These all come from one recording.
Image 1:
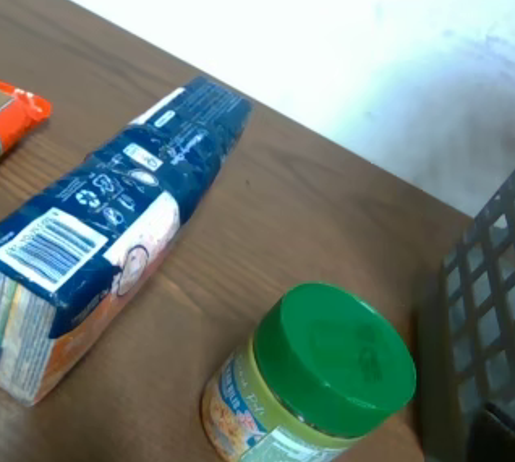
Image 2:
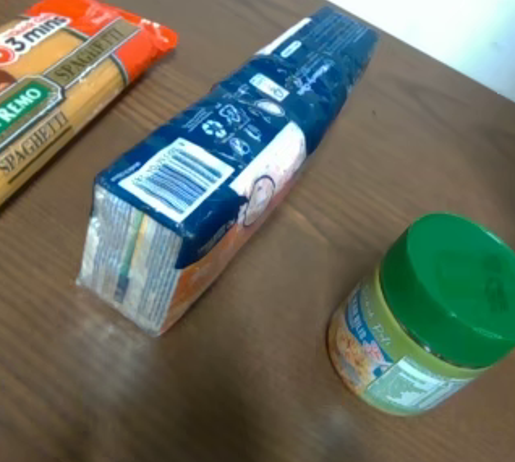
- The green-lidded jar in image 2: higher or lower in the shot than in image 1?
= higher
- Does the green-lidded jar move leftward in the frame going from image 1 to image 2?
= no
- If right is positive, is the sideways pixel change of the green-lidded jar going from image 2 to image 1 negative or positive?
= negative
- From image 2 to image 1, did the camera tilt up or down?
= up
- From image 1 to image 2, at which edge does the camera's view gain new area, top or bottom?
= bottom
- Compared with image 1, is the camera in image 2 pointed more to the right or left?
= left
